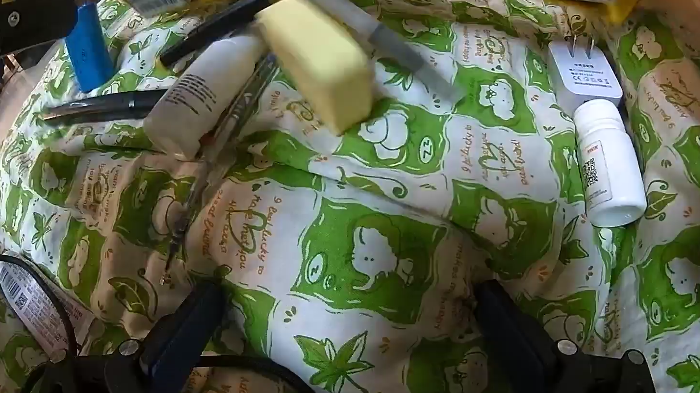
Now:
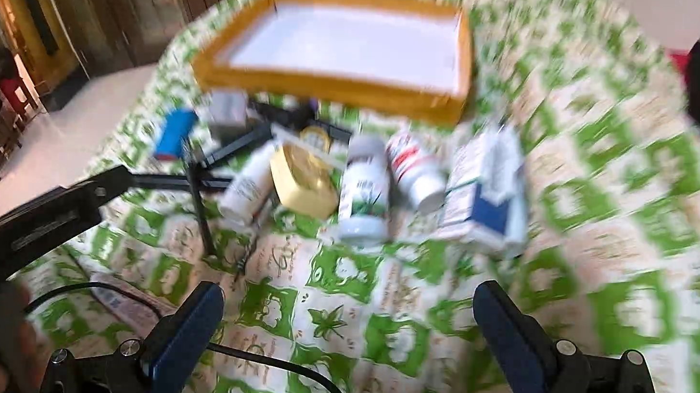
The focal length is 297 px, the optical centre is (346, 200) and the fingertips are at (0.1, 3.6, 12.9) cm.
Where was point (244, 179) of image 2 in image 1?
[188, 79]
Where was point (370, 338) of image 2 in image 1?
[417, 382]
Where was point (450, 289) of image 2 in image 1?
[539, 284]
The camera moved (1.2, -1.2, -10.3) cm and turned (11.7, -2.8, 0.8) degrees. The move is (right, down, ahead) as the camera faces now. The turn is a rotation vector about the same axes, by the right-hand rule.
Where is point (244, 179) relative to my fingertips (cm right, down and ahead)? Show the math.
Same point in image 1: (188, 79)
Lens distortion: too large to triangulate
Depth by eye: about 22.6 cm
Right of the camera: about -8.1 cm
Down from the camera: about -1.7 cm
From the fingertips = (right, down, depth) - fingertips = (-8.1, -1.7, 22.6) - (0.1, 3.6, 12.9) = (-8.2, -5.3, 9.7) cm
Between the fingers? no
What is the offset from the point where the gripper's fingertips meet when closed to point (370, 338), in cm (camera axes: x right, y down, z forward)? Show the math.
Same point in image 1: (417, 382)
Lens distortion: significant, but it mostly cancels in the depth
Corrected for the turn = (417, 382) rotated by (-11.7, 2.8, -0.8) degrees = (450, 481)
Parallax in y = 481 - 338 = 143 px
Pixels from centre = 481 - 200 = 281 px
Depth = (focal length * move down - pixels from centre * move ahead) / parallax = (297 * (-1.2) - 281 * (-10.3)) / 143 = (-356.4 - (-2894.3)) / 143 = 2537.9 / 143 = 17.7 cm
Right of the camera: about 1.6 cm
Down from the camera: about 9.0 cm
From the fingertips = (right, down, depth) - fingertips = (1.6, 9.0, 17.7) - (0.1, 3.6, 12.9) = (1.5, 5.4, 4.8) cm
Between the fingers? no
